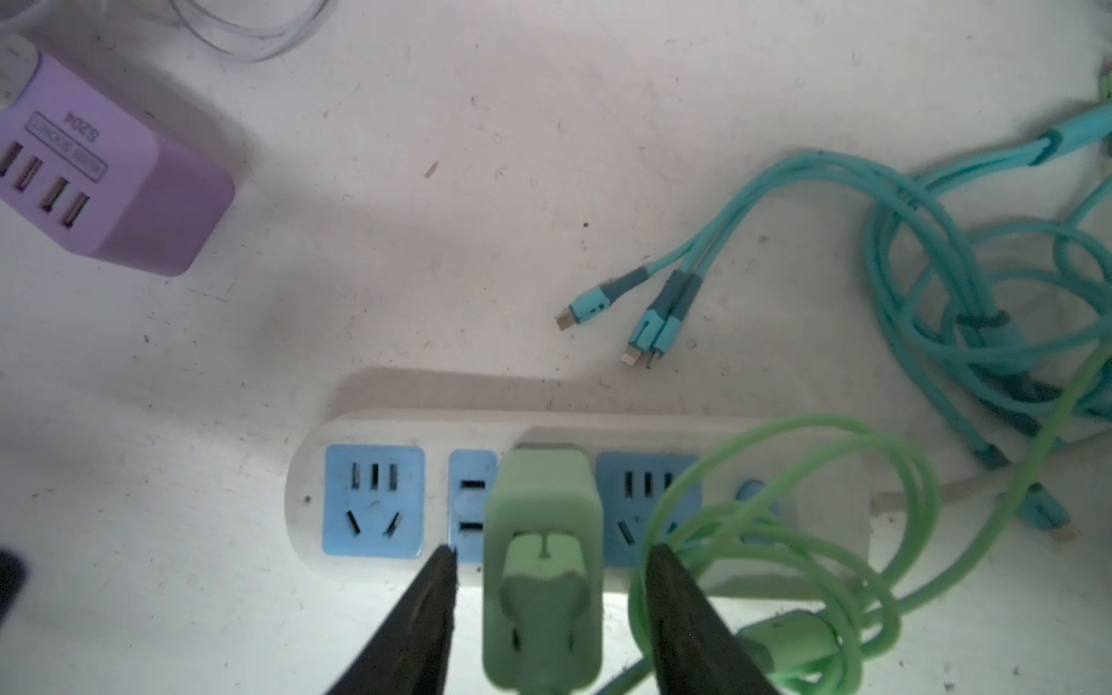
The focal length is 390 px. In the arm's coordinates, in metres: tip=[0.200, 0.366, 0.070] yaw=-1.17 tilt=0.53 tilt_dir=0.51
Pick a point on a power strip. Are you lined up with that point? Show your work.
Power strip: at (421, 424)
Spot straight below the gripper: (549, 564)
Gap right in the image ~ -0.045 m
Gap up in the image ~ 0.027 m
Image right, in the arm's axes = (cos(yaw), sin(yaw)) = (cos(-1.17), sin(-1.17)) = (0.390, -0.921)
Image up, in the arm's axes = (-sin(yaw), cos(yaw)) = (0.921, 0.390)
Move = gap right * image right + gap up * image up = -0.045 * (0.390, -0.921) + 0.027 * (0.921, 0.390) = (0.007, 0.052) m
Goal = tip + move = (0.200, 0.366) + (0.007, 0.052) = (0.207, 0.418) m
Distance to move = sqrt(0.007**2 + 0.052**2) = 0.052 m
Lined up (within 0.02 m)? 0.052 >= 0.02, so no
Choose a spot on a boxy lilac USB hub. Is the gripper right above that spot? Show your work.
Boxy lilac USB hub: at (120, 198)
Spot straight below the gripper: (549, 564)
Gap right in the image ~ -0.151 m
Gap up in the image ~ 0.100 m
Image right, in the arm's axes = (cos(yaw), sin(yaw)) = (cos(-1.17), sin(-1.17)) = (0.390, -0.921)
Image up, in the arm's axes = (-sin(yaw), cos(yaw)) = (0.921, 0.390)
Move = gap right * image right + gap up * image up = -0.151 * (0.390, -0.921) + 0.100 * (0.921, 0.390) = (0.033, 0.178) m
Goal = tip + move = (0.200, 0.366) + (0.033, 0.178) = (0.233, 0.544) m
Distance to move = sqrt(0.033**2 + 0.178**2) = 0.181 m
Lined up (within 0.02 m)? 0.181 >= 0.02, so no
